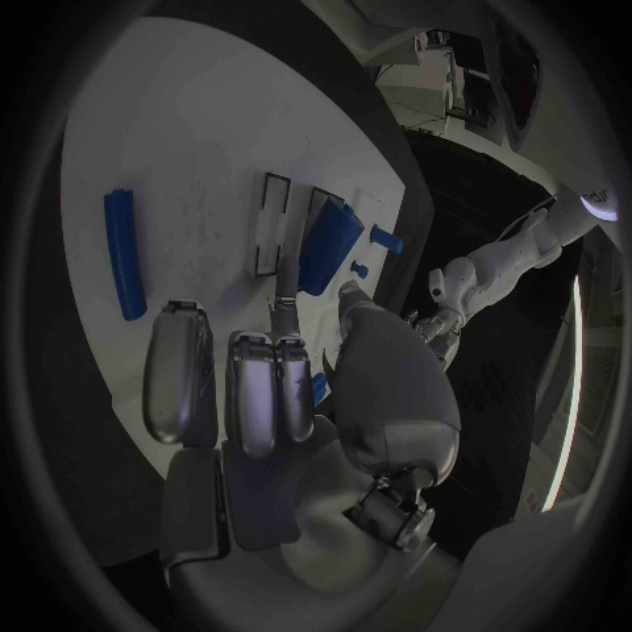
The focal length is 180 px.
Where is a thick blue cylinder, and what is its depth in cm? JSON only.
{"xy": [336, 229], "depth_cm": 11.6}
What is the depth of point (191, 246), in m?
0.089
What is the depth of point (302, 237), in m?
0.129
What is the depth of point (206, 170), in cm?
7.6
